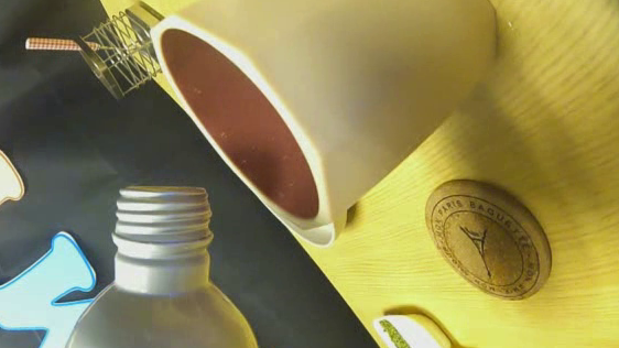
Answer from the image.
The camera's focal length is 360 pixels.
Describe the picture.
A silver bottle with a threaded neck, a large pale container with a reddish-brown opening, a round brown disc with an Eiffel Tower design and a few other items are seen on a light wood surface and a black area.
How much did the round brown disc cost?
The photo can't show what the disc cost, so I can't tell.
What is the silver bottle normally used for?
It is normally used for holding liquids.
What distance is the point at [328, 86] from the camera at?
6.5 cm
